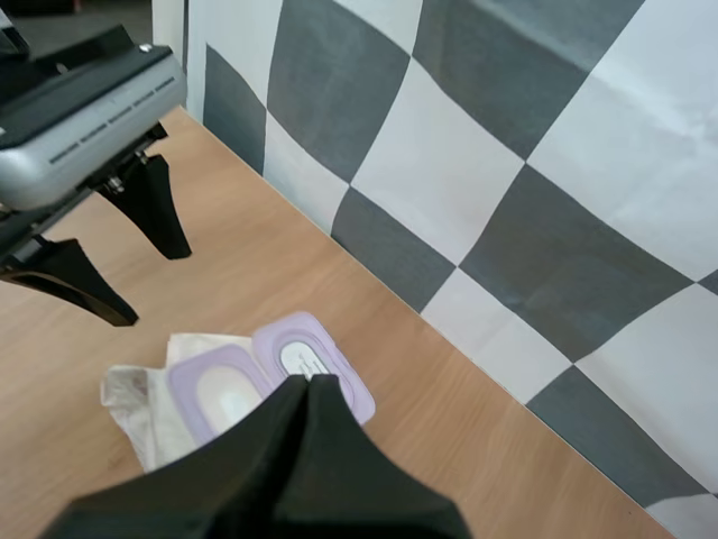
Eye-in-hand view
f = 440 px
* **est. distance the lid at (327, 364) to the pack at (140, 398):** 143 millimetres
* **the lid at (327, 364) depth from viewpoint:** 371 millimetres
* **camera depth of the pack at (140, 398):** 311 millimetres
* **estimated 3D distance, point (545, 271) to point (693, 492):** 250 millimetres
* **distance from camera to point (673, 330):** 352 millimetres
